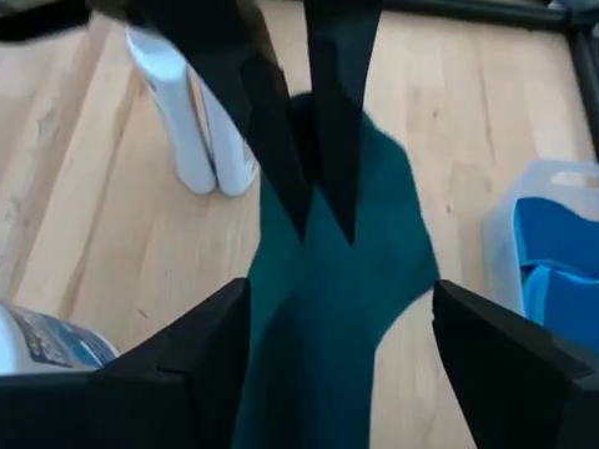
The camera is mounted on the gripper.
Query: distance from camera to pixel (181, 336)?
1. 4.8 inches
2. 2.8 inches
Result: 2.
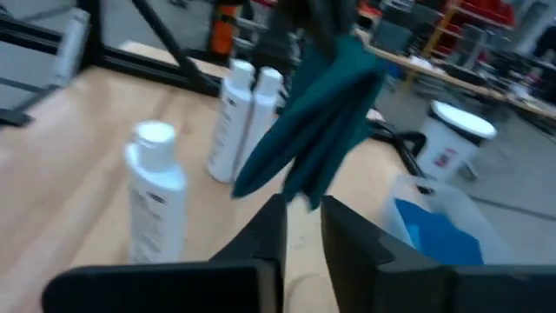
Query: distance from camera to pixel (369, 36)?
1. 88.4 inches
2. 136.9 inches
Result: 1.
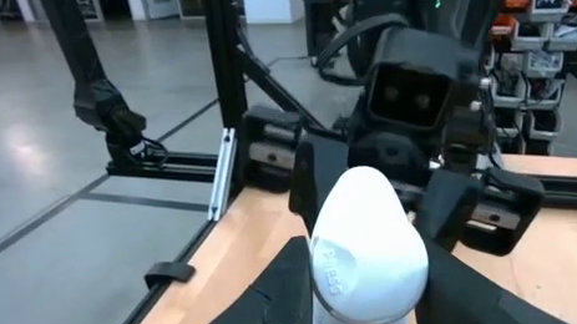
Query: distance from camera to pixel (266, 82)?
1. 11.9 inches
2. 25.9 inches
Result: 2.
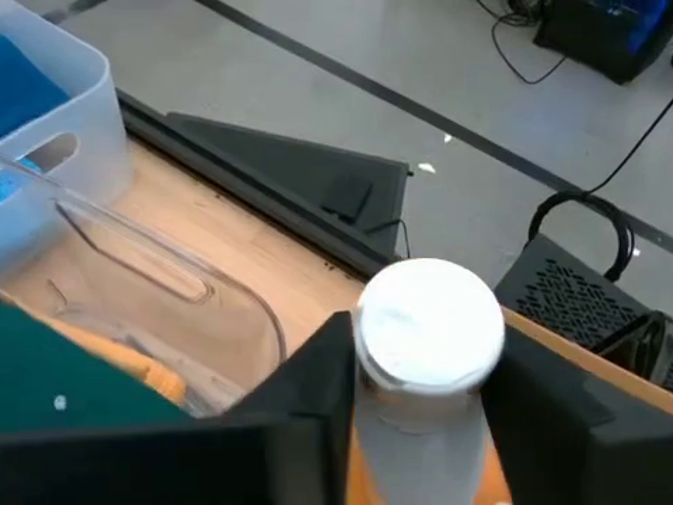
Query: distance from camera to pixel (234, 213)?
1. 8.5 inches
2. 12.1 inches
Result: 2.
